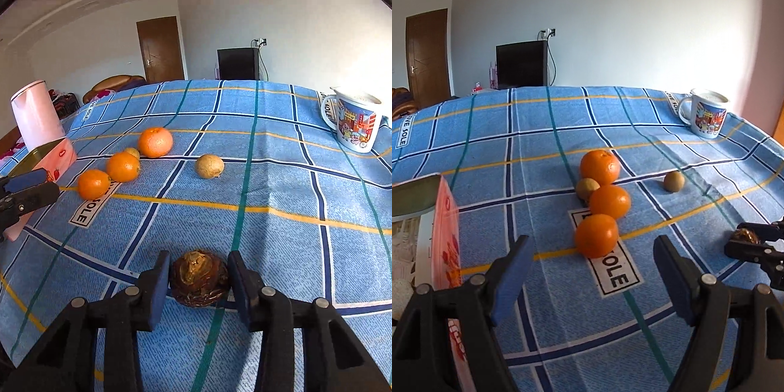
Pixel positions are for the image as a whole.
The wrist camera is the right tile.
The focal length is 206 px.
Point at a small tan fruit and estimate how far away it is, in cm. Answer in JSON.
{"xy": [587, 187], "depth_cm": 20.9}
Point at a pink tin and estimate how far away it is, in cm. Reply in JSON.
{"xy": [446, 224], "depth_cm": 13.6}
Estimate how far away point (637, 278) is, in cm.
15.1
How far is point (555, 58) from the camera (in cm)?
145.2
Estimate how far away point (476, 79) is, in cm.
241.6
